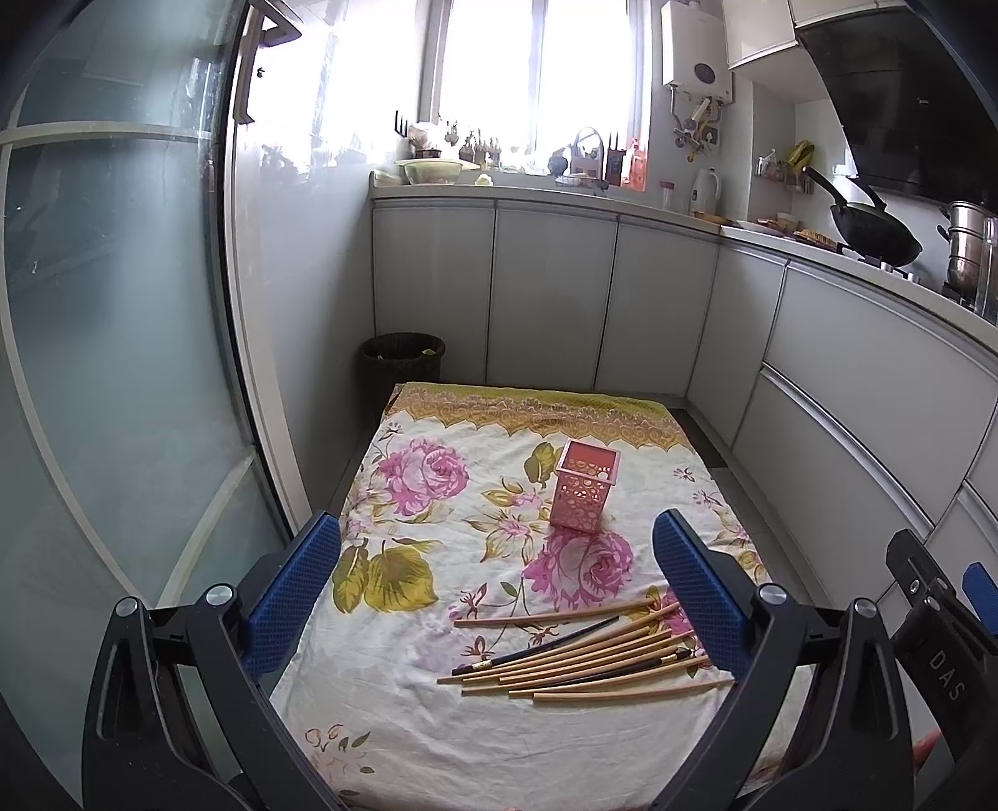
What is the direct line distance between the floral cloth seen at (x=448, y=533) and the pink basket seen at (x=569, y=505)? A rough figure will do.
16 cm
Compute the depth of the wooden chopstick seen at (x=639, y=604) in camera coordinates. A rough figure will do.
40 cm
The pink basket — how wide is it in reality? A rough figure will do.
7 cm
